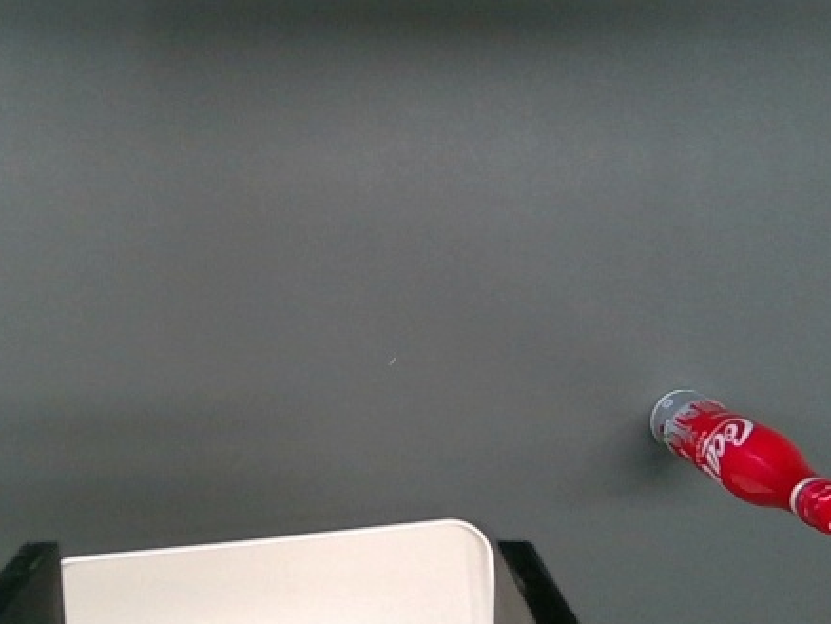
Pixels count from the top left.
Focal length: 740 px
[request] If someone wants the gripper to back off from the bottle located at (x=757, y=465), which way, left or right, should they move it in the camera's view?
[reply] left
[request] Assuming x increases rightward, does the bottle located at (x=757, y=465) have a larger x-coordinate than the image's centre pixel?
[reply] yes
